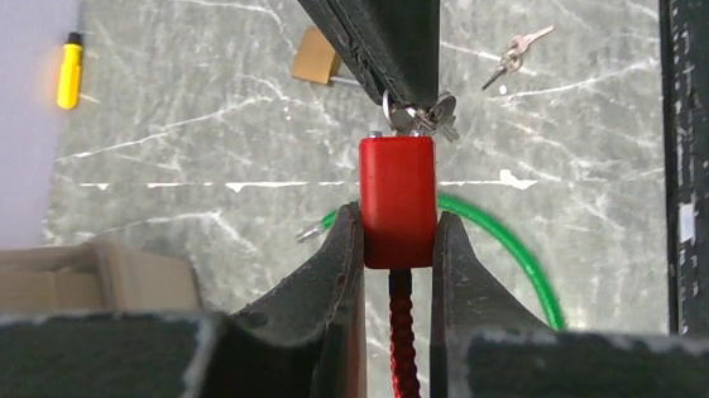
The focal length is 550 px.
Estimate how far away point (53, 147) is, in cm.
68.3
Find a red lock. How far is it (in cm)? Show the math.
Position in the image: (397, 158)
Edges: (360, 203), (436, 201)
Size in pixels = sqrt((436 - 360)**2 + (203 - 201)**2) = 76 px
True size ~ 1.7 cm
Distance = focal length * true size / size in pixels = 550 * 1.7 / 76 = 12.3 cm
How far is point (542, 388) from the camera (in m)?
0.03
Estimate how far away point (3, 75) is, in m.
0.63
